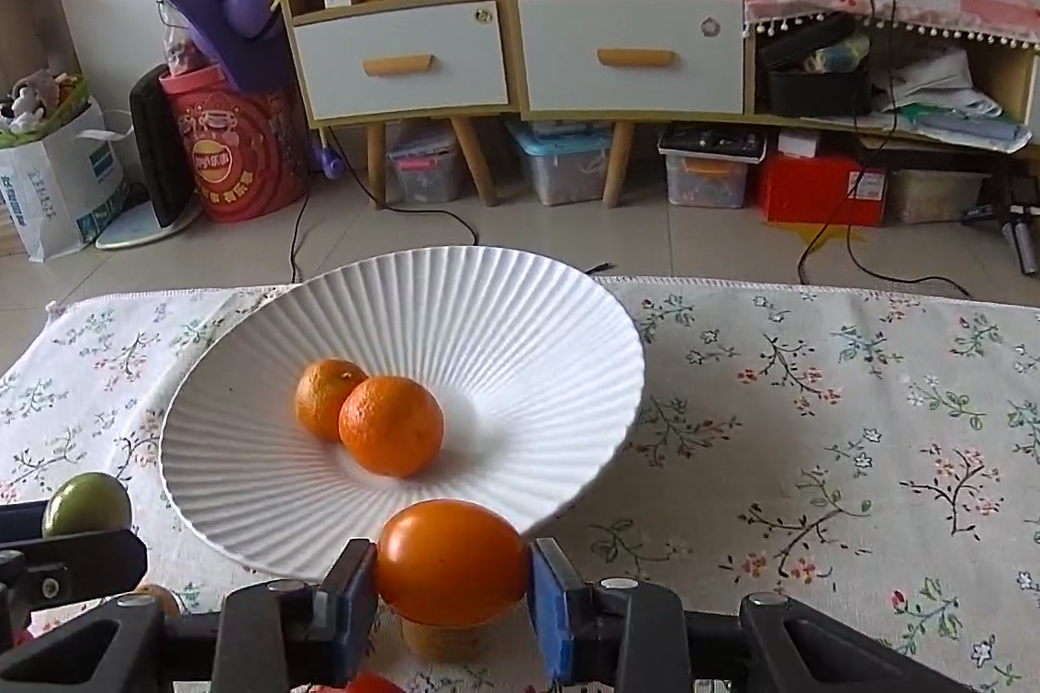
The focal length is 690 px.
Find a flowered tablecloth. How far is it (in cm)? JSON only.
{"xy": [913, 434], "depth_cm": 26.3}
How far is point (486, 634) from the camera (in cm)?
22.9
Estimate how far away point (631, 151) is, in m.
1.15
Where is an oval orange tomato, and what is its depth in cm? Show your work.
Location: (452, 562)
Edge pixels: (453, 500), (453, 629)
Span in pixels = 629 - 500 = 129 px
Real span: about 2.6 cm
Distance = focal length * real span / span in pixels = 690 * 2.6 / 129 = 13.9 cm
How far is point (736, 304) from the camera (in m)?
0.35
